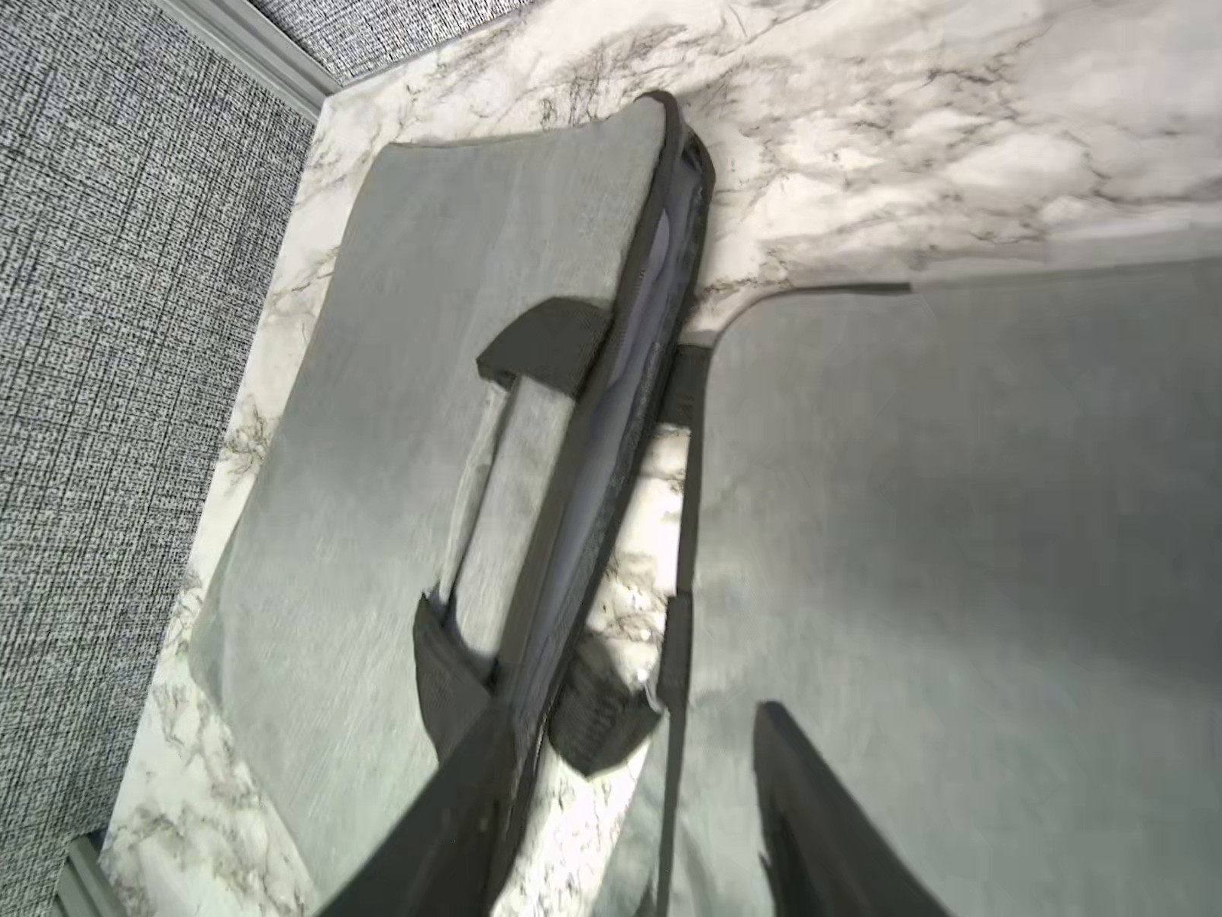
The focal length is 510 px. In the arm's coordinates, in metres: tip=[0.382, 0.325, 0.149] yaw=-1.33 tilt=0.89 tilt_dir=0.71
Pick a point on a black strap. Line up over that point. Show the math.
Black strap: at (547, 345)
Going straight down, the gripper lands at: (777, 693)
Error right in the picture: about -0.075 m
Error up in the picture: about 0.122 m
Picture right, in the arm's axes = (cos(yaw), sin(yaw)) = (cos(-1.33), sin(-1.33)) = (0.238, -0.971)
Picture up, in the arm's axes = (-sin(yaw), cos(yaw)) = (0.971, 0.238)
Move = error right * picture right + error up * picture up = -0.075 * (0.238, -0.971) + 0.122 * (0.971, 0.238) = (0.101, 0.102) m
Goal = tip + move = (0.382, 0.325) + (0.101, 0.102) = (0.483, 0.427) m
Distance to move = sqrt(0.101^2 + 0.102^2) = 0.144 m
Lined up before the move (within 0.02 m)? 0.144 >= 0.02, so no
